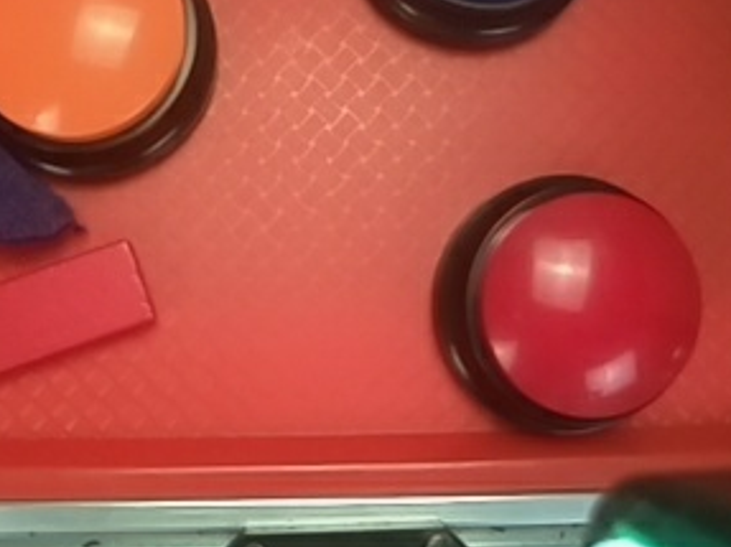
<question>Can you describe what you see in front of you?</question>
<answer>I see a red tray with a woven-looking texture, holding a red domed button on the right, an orange one at the upper left and part of a blue one at the top edge. A red block and a dark blue-purple piece of something poke in from the left. Along the bottom is a metallic strip, with a dark, blurry object showing a green glow in the corner.</answer>
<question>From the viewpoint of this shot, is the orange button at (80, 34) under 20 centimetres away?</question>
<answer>No</answer>
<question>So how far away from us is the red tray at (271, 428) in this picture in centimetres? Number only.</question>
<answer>29.4</answer>
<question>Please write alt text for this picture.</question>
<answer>Domed buttons with black bases and a red block on a textured red tray, seen from above.</answer>
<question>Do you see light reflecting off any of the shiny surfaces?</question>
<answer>Yes, there are bright reflections on the glossy domes.</answer>
